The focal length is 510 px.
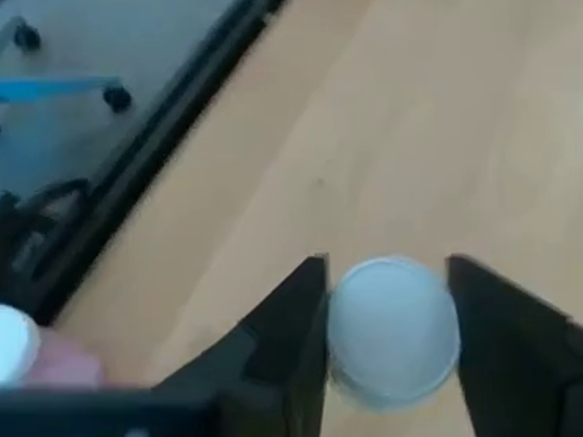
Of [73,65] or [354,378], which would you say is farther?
[73,65]

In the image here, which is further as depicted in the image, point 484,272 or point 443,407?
point 443,407

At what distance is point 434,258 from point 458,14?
0.514ft

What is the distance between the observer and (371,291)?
3.68 inches

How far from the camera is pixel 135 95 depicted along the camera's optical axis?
1375 millimetres

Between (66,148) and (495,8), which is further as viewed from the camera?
(66,148)

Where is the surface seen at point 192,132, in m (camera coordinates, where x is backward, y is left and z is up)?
(-0.269, 0.051, 0.045)

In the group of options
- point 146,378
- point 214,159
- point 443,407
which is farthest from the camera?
point 214,159

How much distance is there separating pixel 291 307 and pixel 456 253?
157mm

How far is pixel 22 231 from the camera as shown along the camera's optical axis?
0.220 meters

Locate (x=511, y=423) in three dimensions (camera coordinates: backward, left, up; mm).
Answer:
(-72, -32, -30)

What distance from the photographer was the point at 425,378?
88 mm

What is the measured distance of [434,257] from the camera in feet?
0.725

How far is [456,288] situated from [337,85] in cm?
19.8

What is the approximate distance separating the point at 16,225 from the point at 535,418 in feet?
0.691

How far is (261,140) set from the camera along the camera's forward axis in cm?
26.1

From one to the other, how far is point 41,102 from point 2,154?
17.3cm

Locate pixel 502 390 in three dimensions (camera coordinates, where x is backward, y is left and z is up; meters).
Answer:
(-0.075, -0.032, -0.026)

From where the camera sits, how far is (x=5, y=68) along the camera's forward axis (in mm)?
1476

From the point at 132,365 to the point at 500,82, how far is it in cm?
22.5

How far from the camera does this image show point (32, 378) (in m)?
0.172

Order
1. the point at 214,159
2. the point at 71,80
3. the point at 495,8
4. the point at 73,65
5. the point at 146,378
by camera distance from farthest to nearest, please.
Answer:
the point at 73,65 > the point at 71,80 > the point at 495,8 > the point at 214,159 > the point at 146,378

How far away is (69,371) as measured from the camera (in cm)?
19.4
